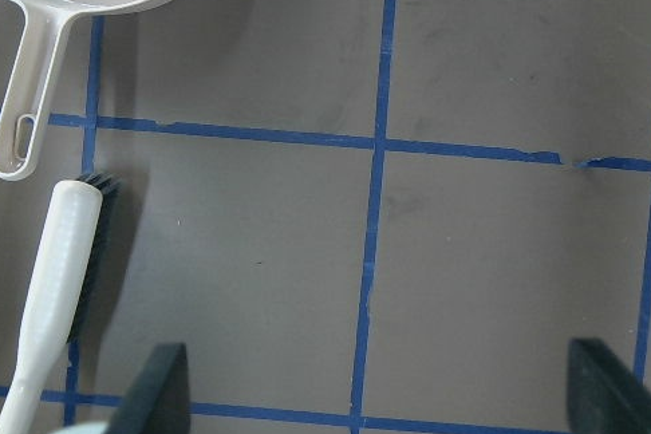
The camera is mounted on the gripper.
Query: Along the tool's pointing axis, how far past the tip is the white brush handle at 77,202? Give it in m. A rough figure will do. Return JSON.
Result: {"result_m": 0.31}
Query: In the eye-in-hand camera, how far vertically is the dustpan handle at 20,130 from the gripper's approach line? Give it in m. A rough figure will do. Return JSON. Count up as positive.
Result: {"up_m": 0.03}
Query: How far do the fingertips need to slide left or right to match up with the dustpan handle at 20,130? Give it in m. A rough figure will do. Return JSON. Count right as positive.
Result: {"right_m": -0.24}
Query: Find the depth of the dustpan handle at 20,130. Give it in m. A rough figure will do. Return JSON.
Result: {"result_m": 0.46}
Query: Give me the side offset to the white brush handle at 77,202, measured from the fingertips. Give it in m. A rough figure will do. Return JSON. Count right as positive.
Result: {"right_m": -0.20}
